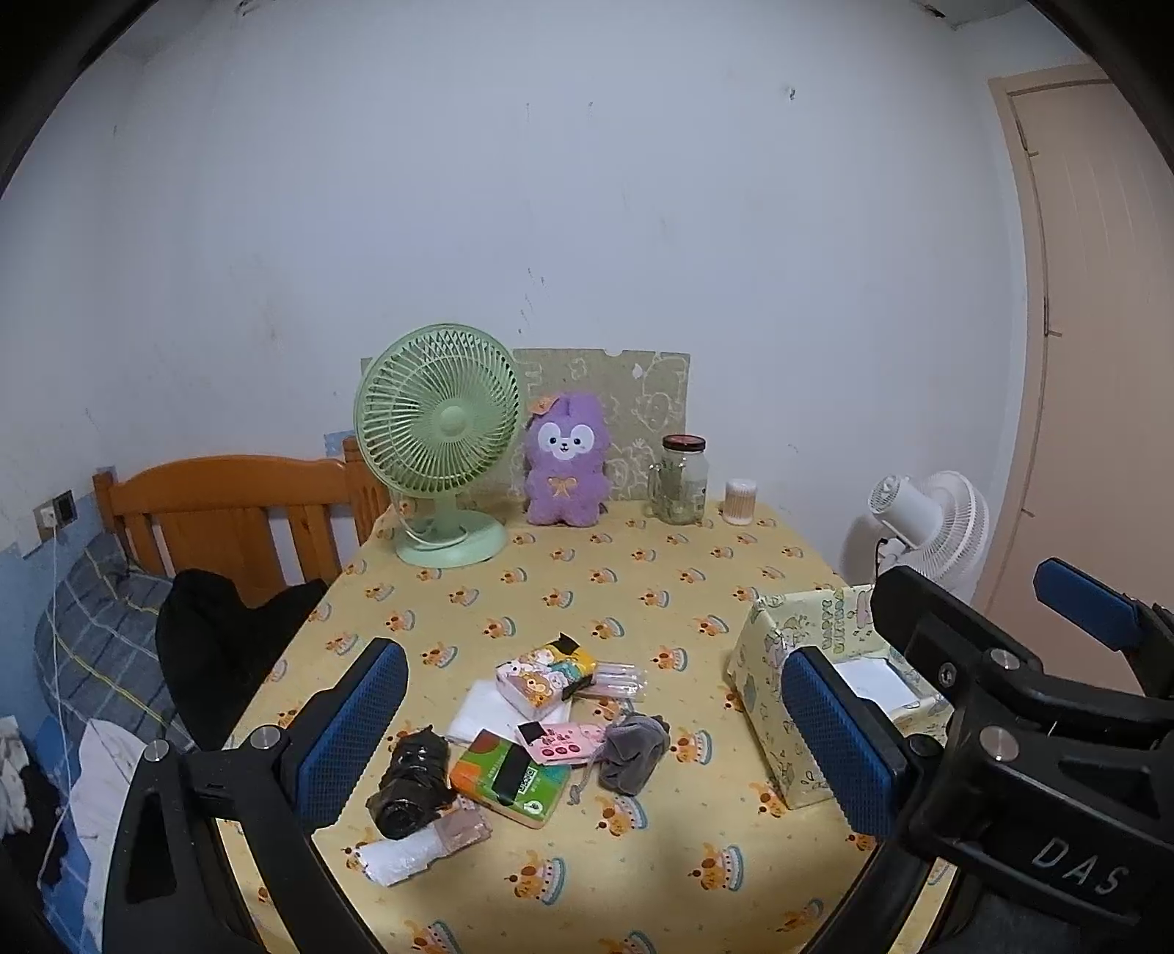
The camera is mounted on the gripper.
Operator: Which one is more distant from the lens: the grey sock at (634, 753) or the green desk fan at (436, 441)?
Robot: the green desk fan
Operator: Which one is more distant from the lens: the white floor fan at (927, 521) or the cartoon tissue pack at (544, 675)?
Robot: the white floor fan
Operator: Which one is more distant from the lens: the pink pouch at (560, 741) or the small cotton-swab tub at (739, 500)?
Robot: the small cotton-swab tub
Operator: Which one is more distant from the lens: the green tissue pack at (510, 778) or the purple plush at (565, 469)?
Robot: the purple plush
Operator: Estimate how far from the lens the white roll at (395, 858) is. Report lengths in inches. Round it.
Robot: roughly 8 inches
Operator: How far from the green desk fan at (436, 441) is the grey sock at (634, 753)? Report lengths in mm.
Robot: roughly 388 millimetres
